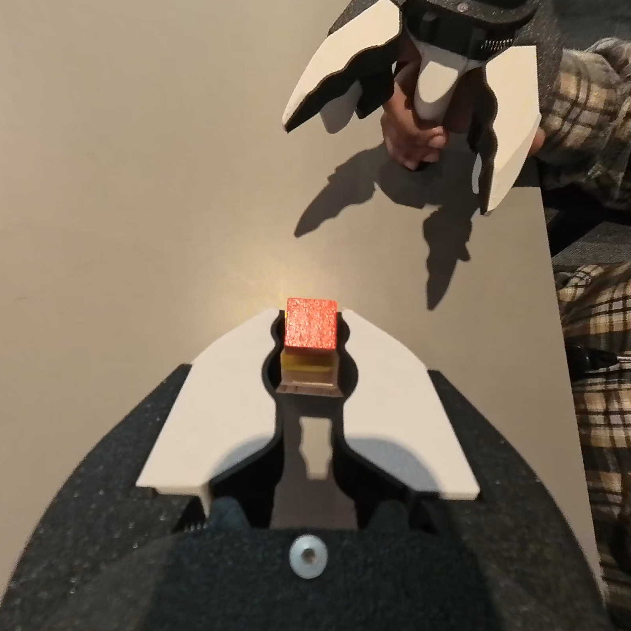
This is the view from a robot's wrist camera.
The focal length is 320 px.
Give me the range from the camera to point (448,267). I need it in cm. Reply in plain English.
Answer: Point (448,267) appears at a camera distance of 28.7 cm.
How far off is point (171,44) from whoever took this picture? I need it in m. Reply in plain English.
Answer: The distance from the camera to point (171,44) is 0.332 m.
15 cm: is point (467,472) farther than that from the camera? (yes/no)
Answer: no
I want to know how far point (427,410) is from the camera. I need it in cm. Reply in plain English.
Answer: The distance between the lens and point (427,410) is 7.9 cm.
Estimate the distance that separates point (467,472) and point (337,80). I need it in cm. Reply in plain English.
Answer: The direct distance between point (467,472) and point (337,80) works out to 21.5 cm.
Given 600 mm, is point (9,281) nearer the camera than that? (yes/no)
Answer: yes
